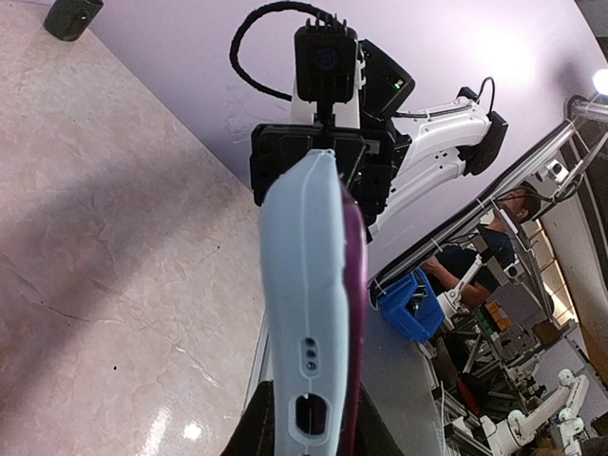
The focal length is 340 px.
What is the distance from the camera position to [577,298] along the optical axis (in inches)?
155.45

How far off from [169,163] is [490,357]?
13.073 feet

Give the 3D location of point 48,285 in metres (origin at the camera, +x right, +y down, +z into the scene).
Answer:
(-0.200, 0.044, 0.206)

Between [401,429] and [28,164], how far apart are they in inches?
24.95

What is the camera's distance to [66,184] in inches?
11.03

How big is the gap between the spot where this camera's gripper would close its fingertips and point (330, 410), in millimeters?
39

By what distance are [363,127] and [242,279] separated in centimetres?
25.8

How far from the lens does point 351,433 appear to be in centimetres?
6.1

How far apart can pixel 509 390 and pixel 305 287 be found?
143.93 inches

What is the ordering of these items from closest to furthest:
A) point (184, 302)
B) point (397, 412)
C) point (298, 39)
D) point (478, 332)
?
point (298, 39)
point (184, 302)
point (397, 412)
point (478, 332)

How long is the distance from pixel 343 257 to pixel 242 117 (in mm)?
689

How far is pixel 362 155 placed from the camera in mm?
208

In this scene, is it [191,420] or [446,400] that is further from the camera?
[446,400]

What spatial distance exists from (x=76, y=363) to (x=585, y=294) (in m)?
5.786

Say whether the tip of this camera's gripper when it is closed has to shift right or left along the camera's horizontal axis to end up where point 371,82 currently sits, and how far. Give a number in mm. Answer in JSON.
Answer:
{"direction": "right", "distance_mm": 56}

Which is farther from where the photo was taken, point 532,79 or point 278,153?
point 532,79

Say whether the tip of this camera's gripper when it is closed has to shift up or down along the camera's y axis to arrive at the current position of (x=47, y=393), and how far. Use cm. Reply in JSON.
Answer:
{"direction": "down", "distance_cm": 5.7}

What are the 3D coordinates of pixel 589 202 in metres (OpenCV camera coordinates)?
(3.573, -0.326, 3.146)

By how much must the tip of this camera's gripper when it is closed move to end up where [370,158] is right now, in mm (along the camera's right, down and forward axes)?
(46, -101, 139)

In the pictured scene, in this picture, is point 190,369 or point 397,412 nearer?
point 190,369

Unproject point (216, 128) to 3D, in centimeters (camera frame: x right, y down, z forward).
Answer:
(-19.4, -21.8, 69.3)

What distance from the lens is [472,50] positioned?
0.595m

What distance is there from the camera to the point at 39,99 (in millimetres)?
305

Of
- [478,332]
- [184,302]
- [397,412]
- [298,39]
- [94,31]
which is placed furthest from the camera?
[478,332]

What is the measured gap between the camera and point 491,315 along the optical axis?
3523 millimetres

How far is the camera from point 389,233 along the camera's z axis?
782 millimetres

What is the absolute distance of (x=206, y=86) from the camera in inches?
25.80
